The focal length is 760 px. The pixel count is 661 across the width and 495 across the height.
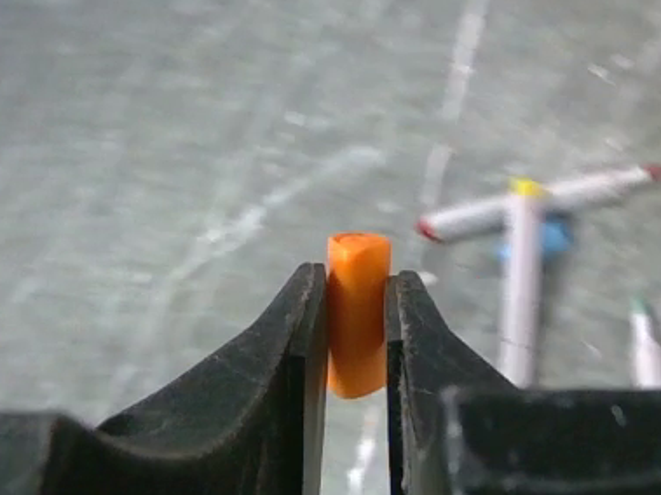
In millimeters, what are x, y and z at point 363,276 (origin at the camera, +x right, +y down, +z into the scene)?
(6, 5, 142)

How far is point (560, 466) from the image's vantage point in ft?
0.106

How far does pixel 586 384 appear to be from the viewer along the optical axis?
0.301 meters

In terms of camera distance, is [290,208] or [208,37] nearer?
[290,208]

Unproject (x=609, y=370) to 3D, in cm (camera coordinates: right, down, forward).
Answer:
(11.1, 4.9, 29.6)

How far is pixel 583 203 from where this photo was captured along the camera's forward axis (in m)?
0.309

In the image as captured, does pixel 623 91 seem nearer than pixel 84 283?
Yes

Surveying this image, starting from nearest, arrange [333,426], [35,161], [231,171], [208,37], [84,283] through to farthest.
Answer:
[333,426] → [231,171] → [208,37] → [84,283] → [35,161]

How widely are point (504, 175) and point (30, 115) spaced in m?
0.418

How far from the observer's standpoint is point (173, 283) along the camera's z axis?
46.5 centimetres

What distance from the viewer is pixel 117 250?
1.657ft

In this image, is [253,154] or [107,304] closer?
[253,154]

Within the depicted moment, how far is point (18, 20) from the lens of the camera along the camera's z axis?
65.0 centimetres

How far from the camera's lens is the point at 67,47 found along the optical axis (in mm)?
594

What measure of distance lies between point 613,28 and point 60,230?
1.308ft

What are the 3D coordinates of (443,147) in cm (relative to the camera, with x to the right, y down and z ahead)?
(5.5, -4.9, 36.2)

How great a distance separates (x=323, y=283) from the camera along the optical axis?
0.446 ft

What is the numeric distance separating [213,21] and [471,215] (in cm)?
24.5

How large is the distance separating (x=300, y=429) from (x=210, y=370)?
1.4 centimetres

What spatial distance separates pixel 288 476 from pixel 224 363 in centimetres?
1.8

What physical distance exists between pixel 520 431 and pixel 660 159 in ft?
0.966

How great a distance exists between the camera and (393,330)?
109mm

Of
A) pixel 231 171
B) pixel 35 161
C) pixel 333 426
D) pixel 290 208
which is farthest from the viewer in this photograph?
pixel 35 161
